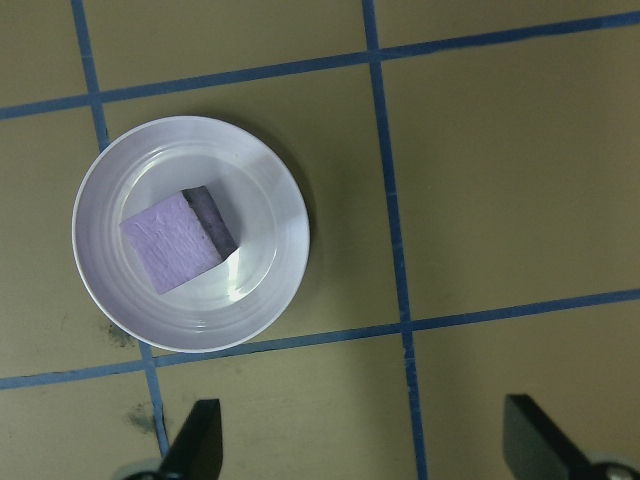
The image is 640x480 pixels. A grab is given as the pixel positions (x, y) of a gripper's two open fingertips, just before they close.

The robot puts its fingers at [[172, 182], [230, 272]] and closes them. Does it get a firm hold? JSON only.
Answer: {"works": true}

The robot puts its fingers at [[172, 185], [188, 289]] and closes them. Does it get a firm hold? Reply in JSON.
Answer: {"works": true}

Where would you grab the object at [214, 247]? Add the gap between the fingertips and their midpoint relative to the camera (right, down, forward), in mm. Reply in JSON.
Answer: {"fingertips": [[143, 202], [221, 271]], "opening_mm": 84, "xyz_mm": [-118, 0, 381]}

